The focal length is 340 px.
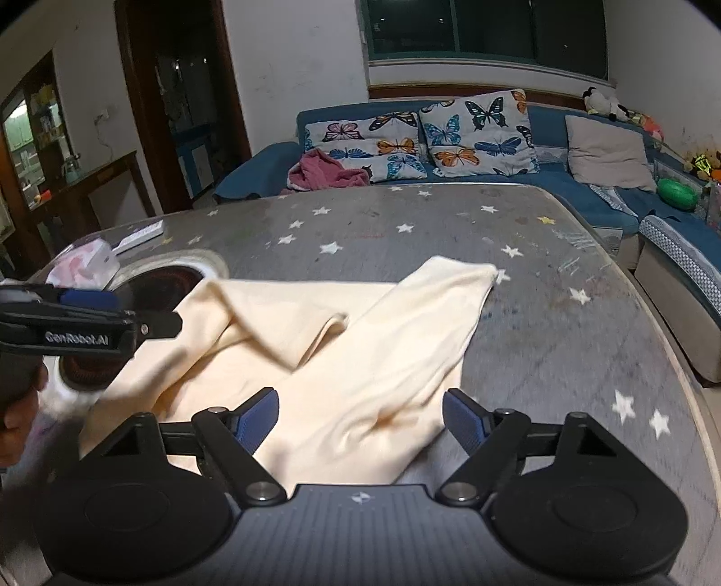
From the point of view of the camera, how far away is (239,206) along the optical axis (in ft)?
1.853

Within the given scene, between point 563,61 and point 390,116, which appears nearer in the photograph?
point 390,116

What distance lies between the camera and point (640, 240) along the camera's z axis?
1.104 m

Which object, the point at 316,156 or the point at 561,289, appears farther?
the point at 316,156

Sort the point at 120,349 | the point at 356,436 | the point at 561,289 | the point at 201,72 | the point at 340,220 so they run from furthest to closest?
the point at 201,72, the point at 340,220, the point at 561,289, the point at 356,436, the point at 120,349

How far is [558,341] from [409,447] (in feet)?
0.523

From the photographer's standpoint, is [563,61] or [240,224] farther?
[563,61]

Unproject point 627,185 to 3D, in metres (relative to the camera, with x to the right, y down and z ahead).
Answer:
(1.479, -0.707, 1.307)

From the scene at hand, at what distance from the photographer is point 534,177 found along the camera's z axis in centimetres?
146.3

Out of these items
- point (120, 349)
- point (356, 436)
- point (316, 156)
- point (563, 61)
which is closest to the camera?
point (120, 349)

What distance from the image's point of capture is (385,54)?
1921 mm

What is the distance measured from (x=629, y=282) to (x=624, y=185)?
1691mm

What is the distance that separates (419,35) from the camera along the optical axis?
5.972 feet

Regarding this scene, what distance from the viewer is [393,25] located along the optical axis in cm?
178.3

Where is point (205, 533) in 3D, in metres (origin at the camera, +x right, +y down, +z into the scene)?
(-0.025, 0.036, 0.041)

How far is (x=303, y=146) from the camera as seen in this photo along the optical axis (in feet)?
5.443

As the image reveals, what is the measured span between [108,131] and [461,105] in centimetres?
244.5

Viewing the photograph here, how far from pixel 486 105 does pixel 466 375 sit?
1.732m

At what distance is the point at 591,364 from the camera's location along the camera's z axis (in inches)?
8.46

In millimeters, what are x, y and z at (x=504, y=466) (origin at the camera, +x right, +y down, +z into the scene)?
(31, 33, 63)

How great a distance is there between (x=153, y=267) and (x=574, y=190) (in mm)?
1696

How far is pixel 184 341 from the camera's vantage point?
0.767 feet

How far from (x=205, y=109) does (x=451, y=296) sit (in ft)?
12.620
